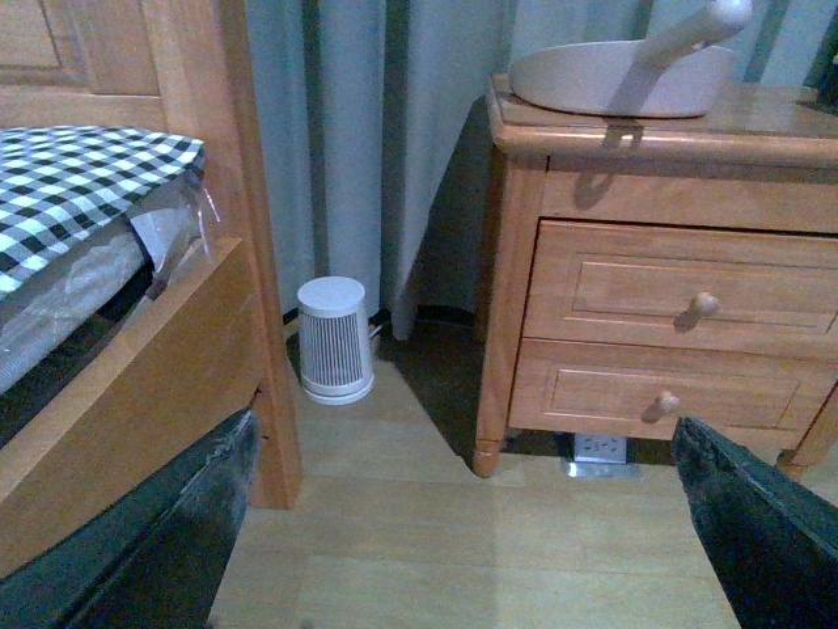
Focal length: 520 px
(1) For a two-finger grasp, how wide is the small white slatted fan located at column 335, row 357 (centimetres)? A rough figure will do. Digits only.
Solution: 11
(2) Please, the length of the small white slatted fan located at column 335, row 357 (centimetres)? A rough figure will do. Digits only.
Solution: 22
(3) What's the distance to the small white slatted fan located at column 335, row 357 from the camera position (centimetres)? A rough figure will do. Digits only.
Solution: 88
